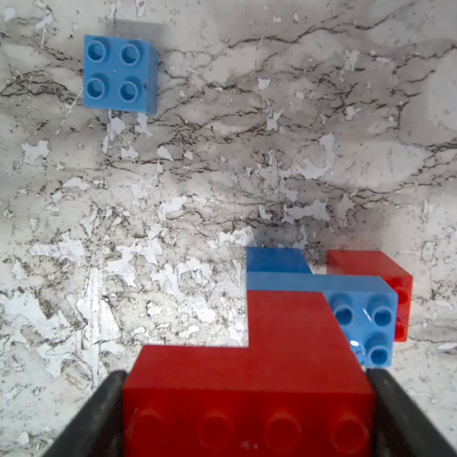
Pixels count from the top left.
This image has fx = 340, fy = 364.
Prompt: How wide must the gripper open to fit around the small blue square brick @ (120, 60)?
Response: Approximately 1.4 inches.

